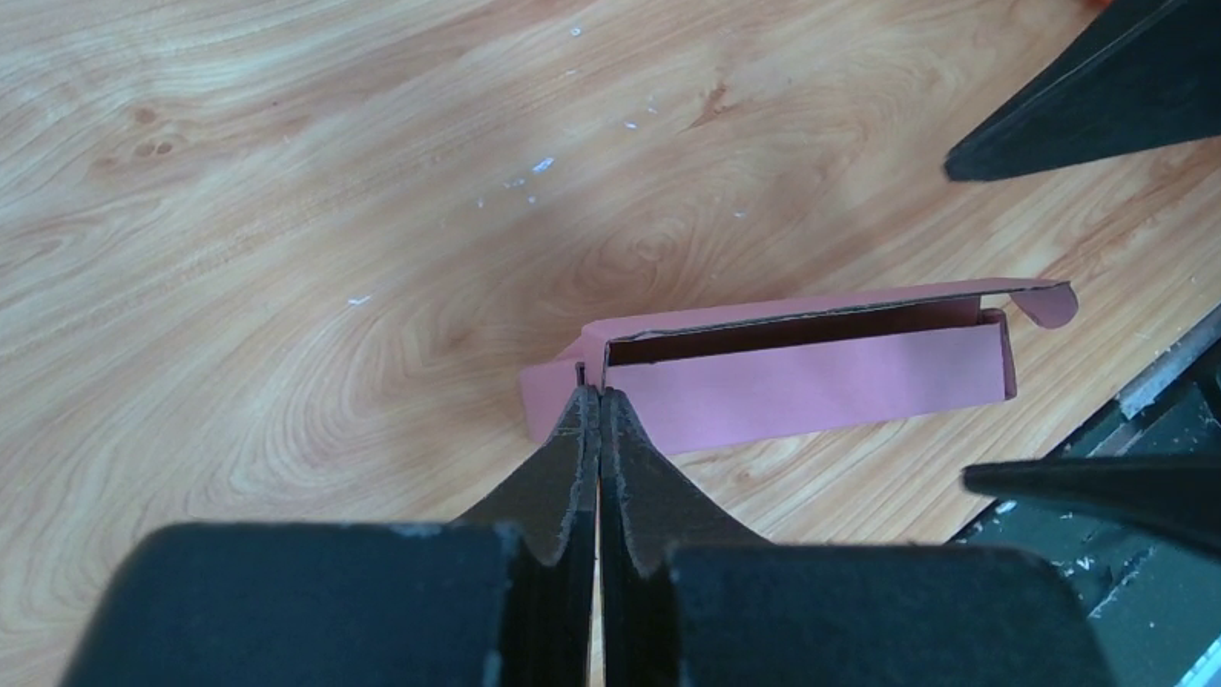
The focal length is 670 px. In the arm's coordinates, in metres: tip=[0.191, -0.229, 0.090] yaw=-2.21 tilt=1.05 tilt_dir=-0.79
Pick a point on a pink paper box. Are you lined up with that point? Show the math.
Pink paper box: pixel (740, 373)
Going straight down, the gripper lands at: (539, 407)
Error right in the image ≈ 0.036 m
Error up in the image ≈ 0.008 m
Image right, in the arm's axes = (cos(yaw), sin(yaw)) = (cos(-2.21), sin(-2.21)) = (-0.597, -0.803)
Image up, in the arm's axes = (-sin(yaw), cos(yaw)) = (0.803, -0.597)
Move = error right × image right + error up × image up = 0.036 × (-0.597, -0.803) + 0.008 × (0.803, -0.597) = (-0.015, -0.034) m
Goal = tip + move = (0.191, -0.229) + (-0.015, -0.034) = (0.176, -0.263) m
Length of the move = √((-0.015)² + (-0.034)²) = 0.037 m
Lined up (within 0.02 m)? 0.037 ≥ 0.02, so no
